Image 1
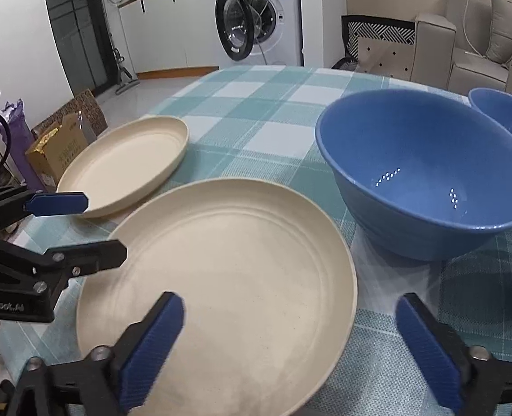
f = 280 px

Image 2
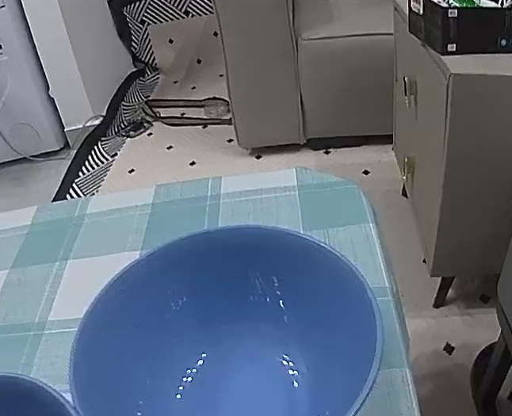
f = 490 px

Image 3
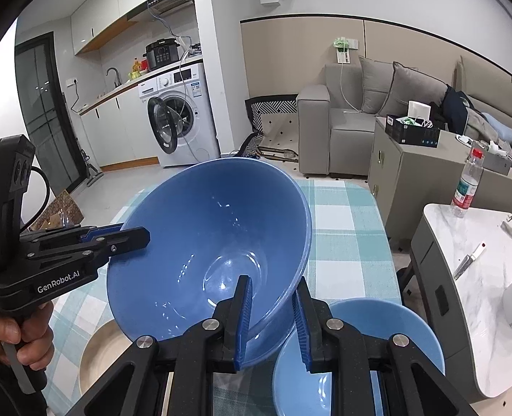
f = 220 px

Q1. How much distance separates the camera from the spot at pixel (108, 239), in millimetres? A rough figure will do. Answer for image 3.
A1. 145mm

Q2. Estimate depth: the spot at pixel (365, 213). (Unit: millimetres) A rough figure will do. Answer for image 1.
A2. 149mm

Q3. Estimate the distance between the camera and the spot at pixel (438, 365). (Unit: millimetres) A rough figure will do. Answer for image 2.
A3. 774mm

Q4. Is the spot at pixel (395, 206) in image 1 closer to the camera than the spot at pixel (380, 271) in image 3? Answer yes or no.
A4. yes

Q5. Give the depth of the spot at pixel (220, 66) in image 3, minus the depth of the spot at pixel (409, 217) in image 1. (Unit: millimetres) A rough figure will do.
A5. 1159mm

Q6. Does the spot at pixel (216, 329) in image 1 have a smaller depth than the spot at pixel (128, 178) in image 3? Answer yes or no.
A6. yes

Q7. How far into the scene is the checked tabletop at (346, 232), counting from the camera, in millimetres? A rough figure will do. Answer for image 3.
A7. 382mm

